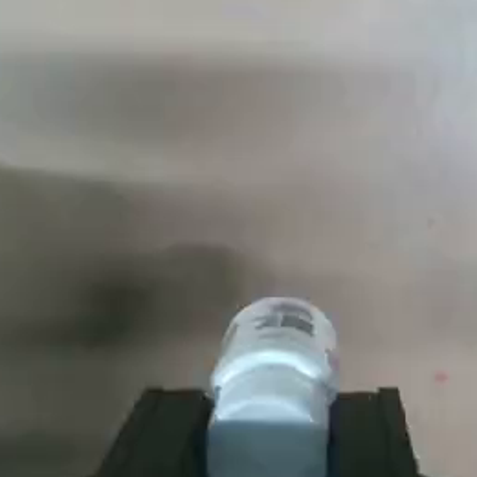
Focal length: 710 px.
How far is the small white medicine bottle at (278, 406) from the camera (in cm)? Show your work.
True size ≈ 2.1 cm
Edges: (213, 402), (327, 410)
Size in pixels = √((327 − 213)² + (410 − 402)²) = 114 px
Depth = focal length × true size ÷ size in pixels = 710 × 2.1 ÷ 114 = 13.1 cm
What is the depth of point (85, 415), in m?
0.279
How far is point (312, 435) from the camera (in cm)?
12.9
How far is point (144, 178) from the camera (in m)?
0.261
